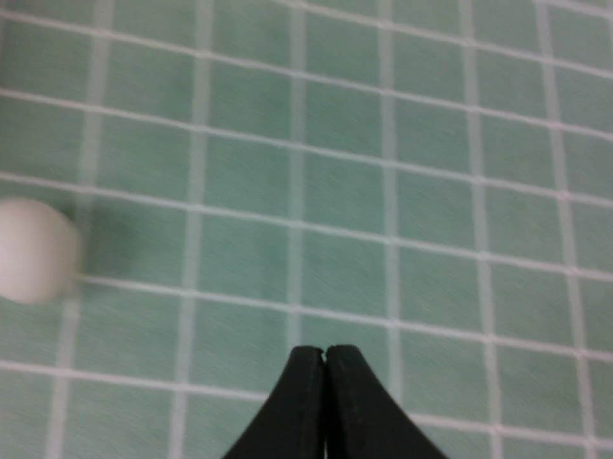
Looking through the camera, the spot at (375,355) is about 11 in away.
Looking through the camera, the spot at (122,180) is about 10 in away.
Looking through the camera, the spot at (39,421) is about 9 in away.
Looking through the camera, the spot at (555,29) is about 14 in away.
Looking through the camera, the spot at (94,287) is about 10 in away.
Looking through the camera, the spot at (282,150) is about 11 in away.
